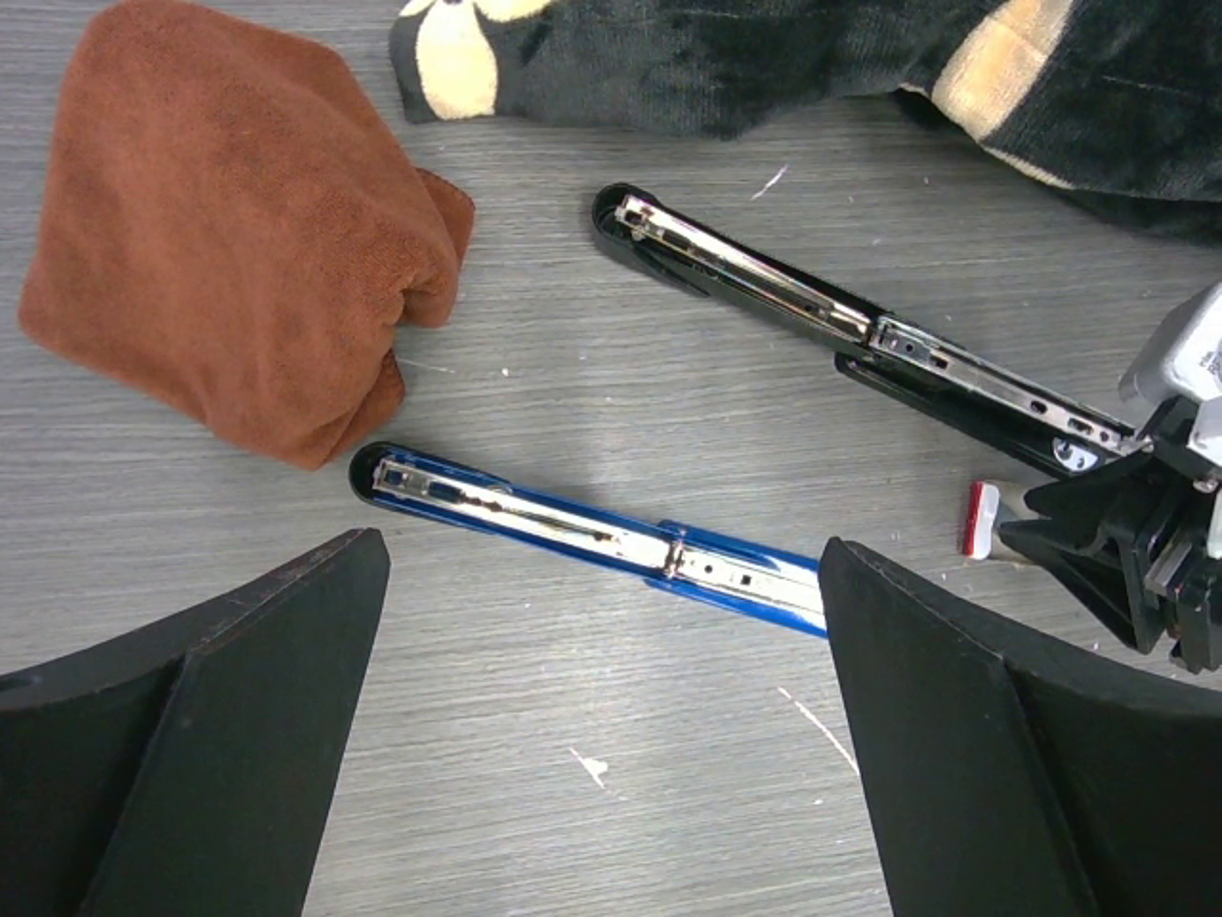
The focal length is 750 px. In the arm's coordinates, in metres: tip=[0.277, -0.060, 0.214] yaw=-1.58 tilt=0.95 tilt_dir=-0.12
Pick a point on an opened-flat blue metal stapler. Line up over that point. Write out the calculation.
Opened-flat blue metal stapler: pixel (554, 520)
Spot straight below the gripper: (544, 523)
Error right in the image ≈ 0.005 m
Error up in the image ≈ 0.001 m
Image right, in the arm's axes = (cos(yaw), sin(yaw)) = (cos(-1.58), sin(-1.58)) = (-0.009, -1.000)
Image up, in the arm's axes = (-sin(yaw), cos(yaw)) = (1.000, -0.009)
Move = error right · image right + error up · image up = 0.005 · (-0.009, -1.000) + 0.001 · (1.000, -0.009) = (0.001, -0.005) m
New position = tip + move = (0.277, -0.060) + (0.001, -0.005) = (0.278, -0.065) m
Length of the move = √(0.001² + (-0.005)²) = 0.005 m
Lined up before the move (within 0.02 m)? 0.005 < 0.02, so yes
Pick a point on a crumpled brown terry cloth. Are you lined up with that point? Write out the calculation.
Crumpled brown terry cloth: pixel (230, 230)
Spot straight below the gripper: (544, 523)
Error right in the image ≈ -0.114 m
Error up in the image ≈ 0.103 m
Image right, in the arm's axes = (cos(yaw), sin(yaw)) = (cos(-1.58), sin(-1.58)) = (-0.009, -1.000)
Image up, in the arm's axes = (-sin(yaw), cos(yaw)) = (1.000, -0.009)
Move = error right · image right + error up · image up = -0.114 · (-0.009, -1.000) + 0.103 · (1.000, -0.009) = (0.104, 0.113) m
New position = tip + move = (0.277, -0.060) + (0.104, 0.113) = (0.381, 0.053) m
Length of the move = √(0.104² + 0.113²) = 0.154 m
Lined up (within 0.02 m)? 0.154 ≥ 0.02, so no
